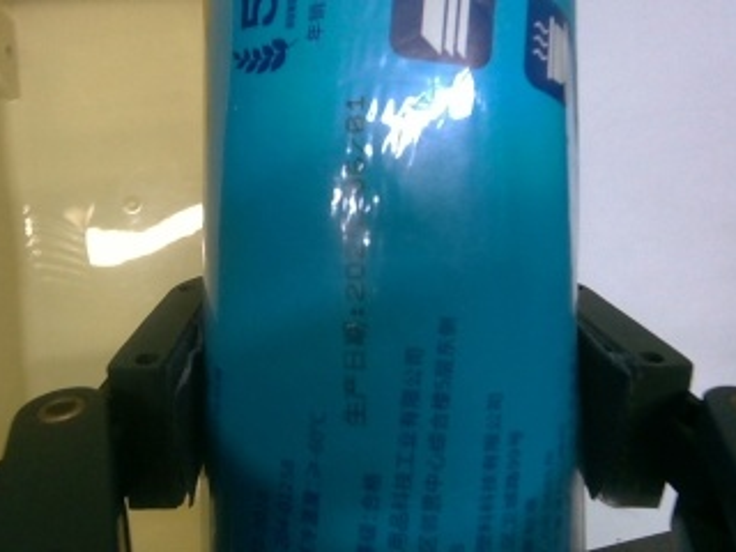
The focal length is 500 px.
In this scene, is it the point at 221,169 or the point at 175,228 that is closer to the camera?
the point at 221,169

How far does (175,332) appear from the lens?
7.3 centimetres

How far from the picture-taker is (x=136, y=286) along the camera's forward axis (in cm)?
30.2

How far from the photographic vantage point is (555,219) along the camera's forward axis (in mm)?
71

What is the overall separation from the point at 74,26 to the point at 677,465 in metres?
0.37

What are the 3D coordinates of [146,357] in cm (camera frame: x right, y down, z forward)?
(-3.1, 1.1, 6.7)

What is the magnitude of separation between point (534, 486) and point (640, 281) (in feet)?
1.31

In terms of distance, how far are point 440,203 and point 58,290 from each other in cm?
30.0

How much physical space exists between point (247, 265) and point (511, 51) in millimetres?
45

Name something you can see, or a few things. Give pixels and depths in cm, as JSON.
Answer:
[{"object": "blue can", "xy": [392, 286], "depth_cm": 6.3}]

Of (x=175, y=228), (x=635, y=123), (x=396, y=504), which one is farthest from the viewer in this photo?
(x=635, y=123)

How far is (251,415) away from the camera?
66 millimetres

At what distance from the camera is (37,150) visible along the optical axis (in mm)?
287

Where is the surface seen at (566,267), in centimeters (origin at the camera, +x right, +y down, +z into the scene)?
(2.8, -0.1, 7.3)

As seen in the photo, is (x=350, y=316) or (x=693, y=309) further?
(x=693, y=309)

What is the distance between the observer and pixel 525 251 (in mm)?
67

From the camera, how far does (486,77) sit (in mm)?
65

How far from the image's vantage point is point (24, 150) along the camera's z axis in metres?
0.28
